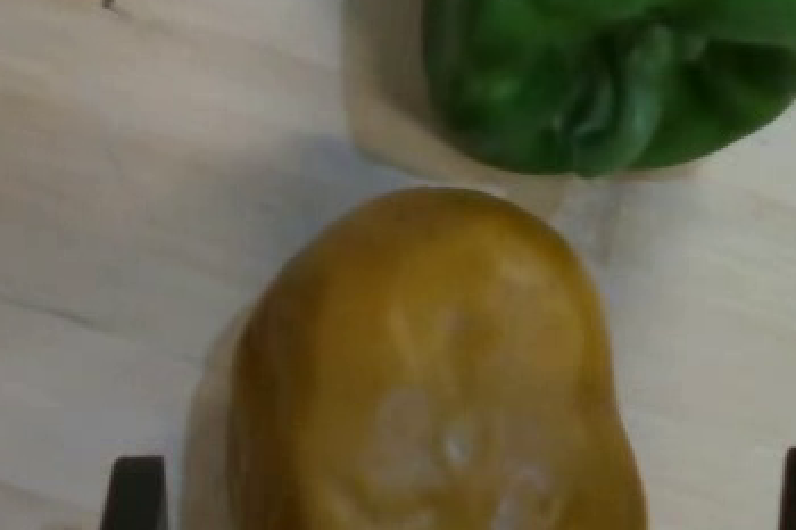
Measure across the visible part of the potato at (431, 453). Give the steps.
Physical span ~ 6.2 cm
Endpoints: (226, 467), (627, 441)
Span in the image = sqrt((627 - 226)**2 + (467 - 441)**2) = 402 px
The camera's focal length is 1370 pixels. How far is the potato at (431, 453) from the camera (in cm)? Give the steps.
Distance from the camera = focal length * physical span / span in the image = 1370 * 6.2 / 402 = 21.1 cm
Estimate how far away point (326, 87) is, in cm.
26.5
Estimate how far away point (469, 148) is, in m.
0.254
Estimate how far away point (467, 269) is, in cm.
20.3
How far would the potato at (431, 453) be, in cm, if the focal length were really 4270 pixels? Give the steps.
Distance from the camera = focal length * physical span / span in the image = 4270 * 6.2 / 402 = 65.9 cm
